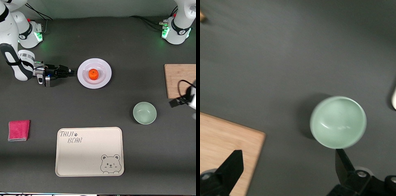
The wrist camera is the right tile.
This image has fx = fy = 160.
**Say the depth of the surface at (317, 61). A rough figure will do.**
41 cm

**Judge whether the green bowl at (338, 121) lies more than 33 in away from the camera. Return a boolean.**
false

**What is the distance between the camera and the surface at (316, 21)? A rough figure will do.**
39 cm

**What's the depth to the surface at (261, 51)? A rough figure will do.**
40 cm

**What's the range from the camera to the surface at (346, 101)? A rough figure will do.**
40 cm

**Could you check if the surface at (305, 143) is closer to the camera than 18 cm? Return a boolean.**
false

